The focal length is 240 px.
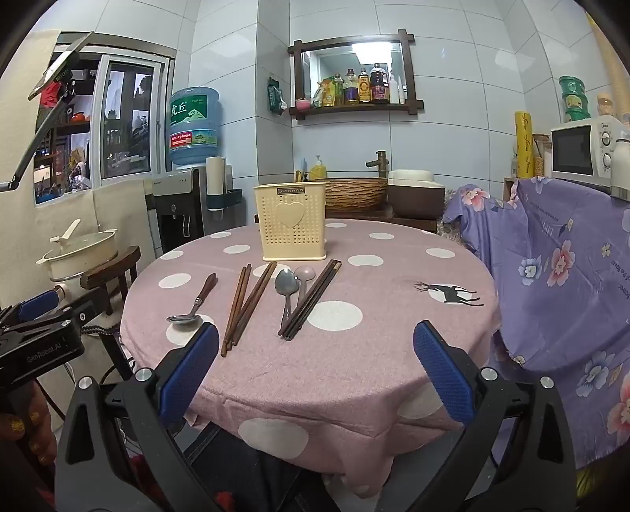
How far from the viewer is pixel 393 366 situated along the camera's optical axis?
0.206 metres

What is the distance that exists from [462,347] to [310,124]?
141.1 centimetres

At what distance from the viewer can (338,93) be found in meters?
1.122

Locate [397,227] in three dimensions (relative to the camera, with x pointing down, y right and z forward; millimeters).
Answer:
(-83, 260, 733)

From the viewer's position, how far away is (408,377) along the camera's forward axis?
19.0 centimetres

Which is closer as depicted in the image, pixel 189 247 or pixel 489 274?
pixel 489 274

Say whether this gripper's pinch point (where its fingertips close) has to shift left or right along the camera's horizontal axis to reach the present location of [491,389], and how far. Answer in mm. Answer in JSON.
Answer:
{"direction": "right", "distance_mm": 55}

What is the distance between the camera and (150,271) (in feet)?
1.513

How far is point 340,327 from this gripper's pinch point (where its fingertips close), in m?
0.156

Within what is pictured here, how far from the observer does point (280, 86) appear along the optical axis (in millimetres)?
1139

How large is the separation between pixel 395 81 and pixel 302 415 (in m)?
1.420

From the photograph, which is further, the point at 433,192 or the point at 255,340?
the point at 433,192

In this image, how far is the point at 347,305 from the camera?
1.054ft

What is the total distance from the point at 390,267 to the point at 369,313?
6.45 inches

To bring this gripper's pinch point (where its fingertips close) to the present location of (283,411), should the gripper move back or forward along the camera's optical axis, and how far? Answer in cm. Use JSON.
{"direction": "forward", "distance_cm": 4.0}

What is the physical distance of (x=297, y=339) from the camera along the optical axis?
25.6cm

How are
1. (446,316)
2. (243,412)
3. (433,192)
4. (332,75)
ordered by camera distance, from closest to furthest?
(243,412) < (446,316) < (433,192) < (332,75)

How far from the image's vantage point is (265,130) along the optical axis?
109.2 centimetres

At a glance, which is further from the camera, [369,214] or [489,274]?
[369,214]

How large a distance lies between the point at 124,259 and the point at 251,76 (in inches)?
39.12

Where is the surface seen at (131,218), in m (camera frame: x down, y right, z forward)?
(-0.168, -0.874, 0.897)

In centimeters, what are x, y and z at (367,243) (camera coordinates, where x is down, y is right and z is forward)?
(-2.5, 12.6, 57.9)

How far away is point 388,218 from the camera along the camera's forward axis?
886 mm

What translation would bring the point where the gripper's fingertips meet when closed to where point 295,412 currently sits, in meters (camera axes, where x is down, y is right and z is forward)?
(0.095, -0.017, 0.040)

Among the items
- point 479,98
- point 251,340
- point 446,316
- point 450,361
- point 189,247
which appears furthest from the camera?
point 479,98

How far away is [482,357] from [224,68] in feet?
4.925

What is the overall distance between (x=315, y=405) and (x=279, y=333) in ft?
0.341
